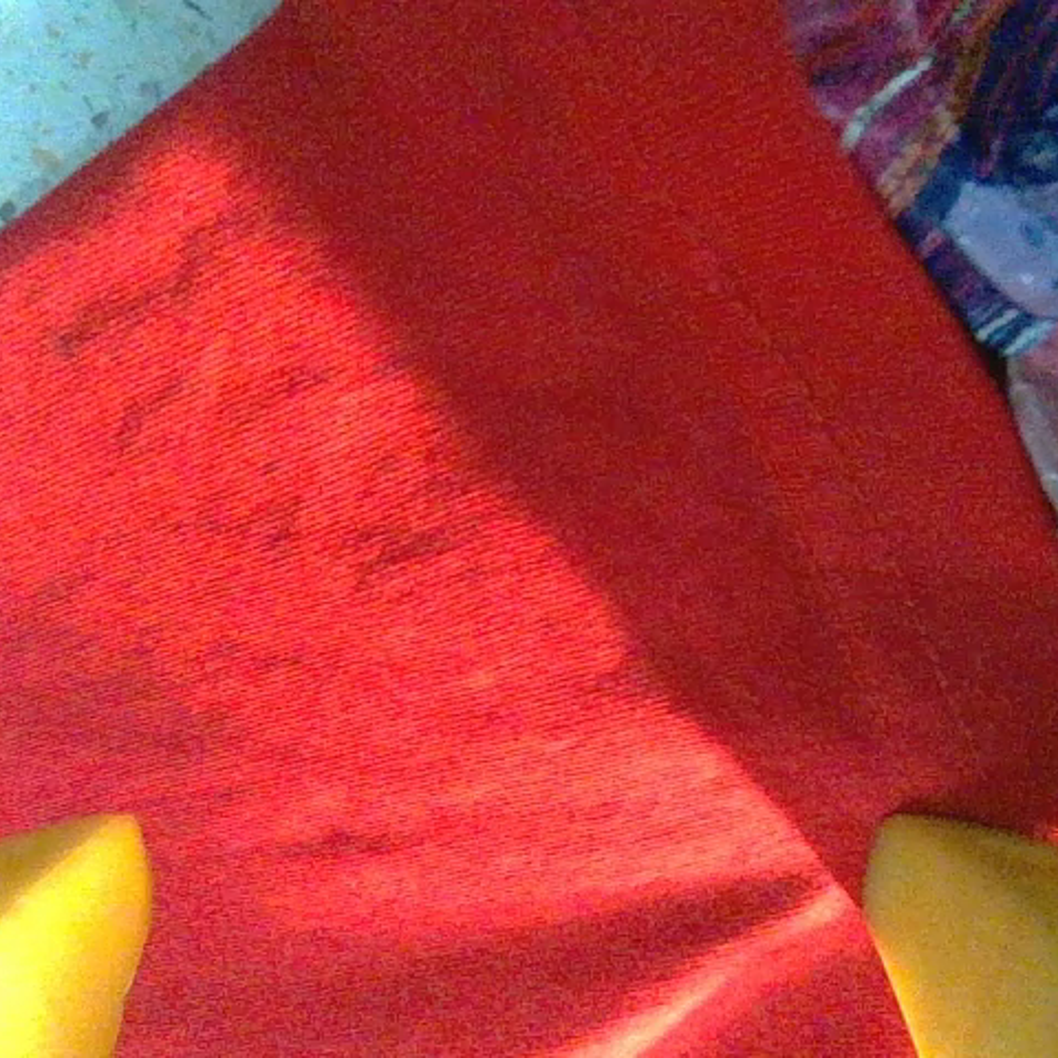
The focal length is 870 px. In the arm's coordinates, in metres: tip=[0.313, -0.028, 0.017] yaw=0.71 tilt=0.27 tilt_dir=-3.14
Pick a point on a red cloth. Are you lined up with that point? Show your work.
Red cloth: pixel (408, 486)
Where the gripper would land: (522, 827)
Gap right in the picture ≈ -0.011 m
Gap up in the picture ≈ 0.040 m
Picture right, in the arm's axes = (cos(yaw), sin(yaw)) = (cos(0.71), sin(0.71)) = (0.758, 0.652)
Picture up, in the arm's axes = (-sin(yaw), cos(yaw)) = (-0.652, 0.758)
Move = gap right × picture right + gap up × picture up = -0.011 × (0.758, 0.652) + 0.040 × (-0.652, 0.758) = (-0.034, 0.023) m
Target = tip + move = (0.313, -0.028) + (-0.034, 0.023) = (0.279, -0.005) m
Length of the move = √((-0.034)² + 0.023²) = 0.041 m
Lined up (within 0.02 m)? 0.041 ≥ 0.02, so no
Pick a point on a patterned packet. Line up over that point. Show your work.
Patterned packet: pixel (1048, 199)
Where the gripper would land: (522, 827)
Gap right in the picture ≈ 0.045 m
Gap up in the picture ≈ 0.066 m
Picture right, in the arm's axes = (cos(yaw), sin(yaw)) = (cos(0.71), sin(0.71)) = (0.758, 0.652)
Picture up, in the arm's axes = (-sin(yaw), cos(yaw)) = (-0.652, 0.758)
Move = gap right × picture right + gap up × picture up = 0.045 × (0.758, 0.652) + 0.066 × (-0.652, 0.758) = (-0.009, 0.079) m
Target = tip + move = (0.313, -0.028) + (-0.009, 0.079) = (0.304, 0.051) m
Length of the move = √((-0.009)² + 0.079²) = 0.080 m
Already lined up (within 0.02 m)? 0.080 ≥ 0.02, so no
